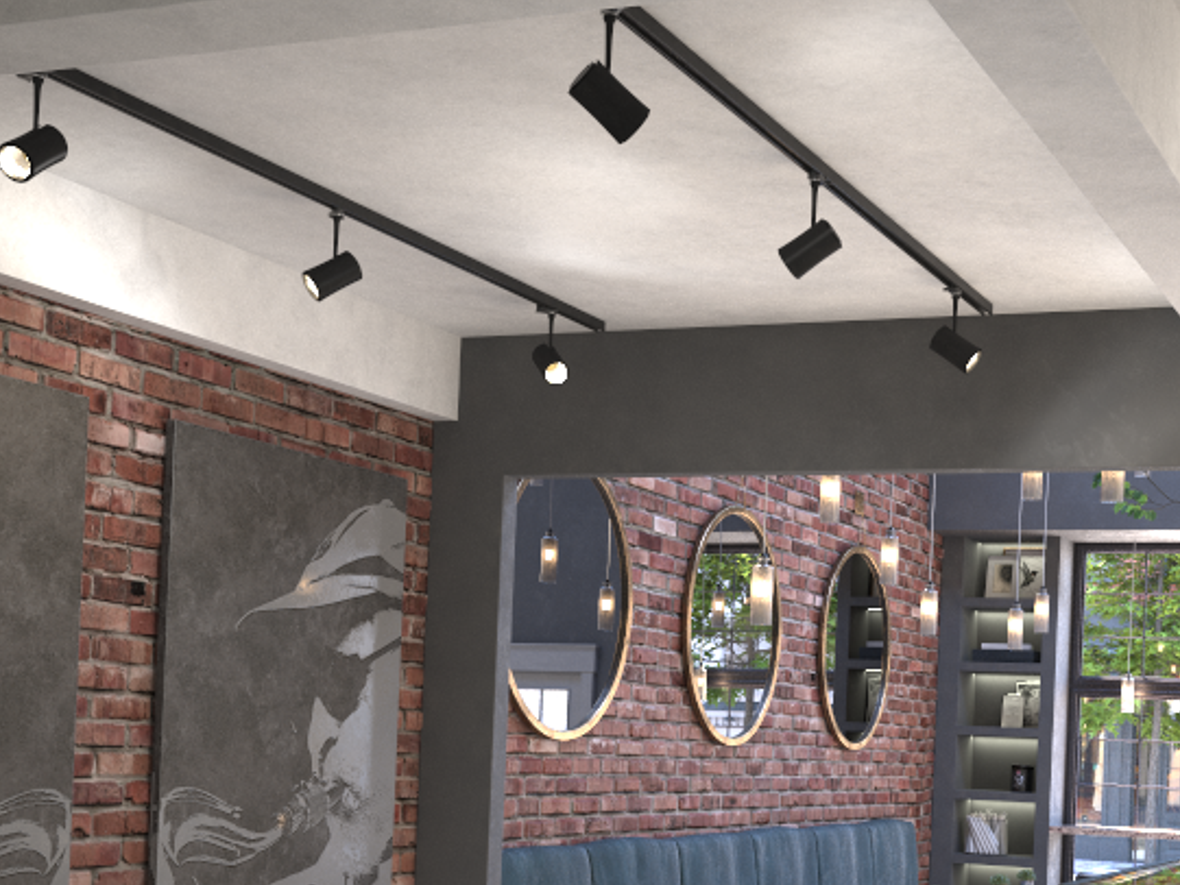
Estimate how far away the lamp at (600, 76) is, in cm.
364.9
